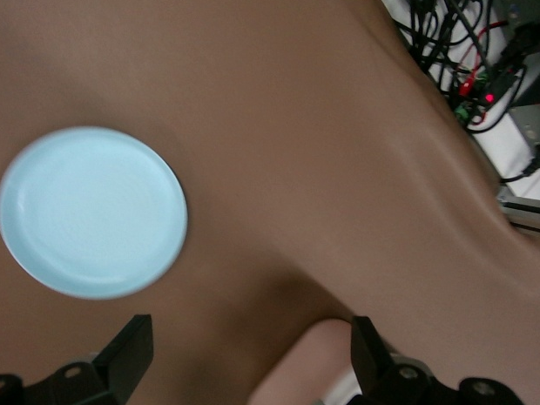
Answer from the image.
Q: How far does the spot at (484, 226) lie from the point of view of this shot?
a. 51.3 centimeters b. 148.3 centimeters c. 87.2 centimeters d. 30.2 centimeters
A: a. 51.3 centimeters
Q: In this picture, how far from the camera is the blue plate located at (91, 212)?
a. 163.6 centimeters b. 37.7 centimeters c. 78.5 centimeters
A: b. 37.7 centimeters
Q: what is distance between the spot at (290, 77) and the spot at (466, 134)
a. 13.6 centimeters b. 27.8 centimeters
A: b. 27.8 centimeters
